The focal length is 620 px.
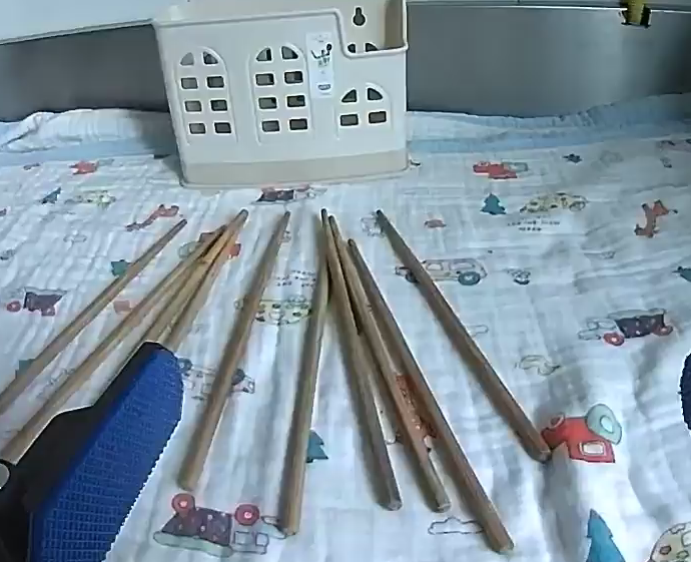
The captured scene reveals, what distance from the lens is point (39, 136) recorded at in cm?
58.2

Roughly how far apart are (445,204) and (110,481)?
38.9 cm

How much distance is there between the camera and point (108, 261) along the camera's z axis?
0.419 meters

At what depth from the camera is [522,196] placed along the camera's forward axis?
1.476ft

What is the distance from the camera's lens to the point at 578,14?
20.52 inches

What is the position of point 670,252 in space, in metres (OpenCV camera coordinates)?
(0.216, -0.013, 0.373)

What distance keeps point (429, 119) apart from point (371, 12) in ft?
0.432

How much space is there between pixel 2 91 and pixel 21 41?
6.5 centimetres

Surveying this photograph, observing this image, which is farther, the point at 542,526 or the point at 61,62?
the point at 61,62

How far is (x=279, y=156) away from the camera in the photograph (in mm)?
480

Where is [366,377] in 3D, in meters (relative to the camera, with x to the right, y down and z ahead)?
(0.010, 0.049, 0.310)

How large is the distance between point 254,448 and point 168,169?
32.6 centimetres

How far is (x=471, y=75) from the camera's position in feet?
1.851

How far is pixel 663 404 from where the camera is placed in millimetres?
273

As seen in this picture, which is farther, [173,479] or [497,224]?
[497,224]

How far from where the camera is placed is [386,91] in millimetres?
452

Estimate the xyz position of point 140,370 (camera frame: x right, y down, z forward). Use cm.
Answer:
(-3.5, 1.6, 10.2)

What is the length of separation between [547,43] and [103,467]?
57.1 cm

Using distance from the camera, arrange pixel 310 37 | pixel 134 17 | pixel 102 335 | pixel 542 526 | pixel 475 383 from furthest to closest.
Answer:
pixel 134 17
pixel 310 37
pixel 102 335
pixel 475 383
pixel 542 526

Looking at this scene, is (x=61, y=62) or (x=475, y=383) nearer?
(x=475, y=383)

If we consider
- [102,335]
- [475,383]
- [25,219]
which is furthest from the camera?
[25,219]

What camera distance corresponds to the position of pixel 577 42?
538 mm

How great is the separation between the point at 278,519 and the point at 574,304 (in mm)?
208
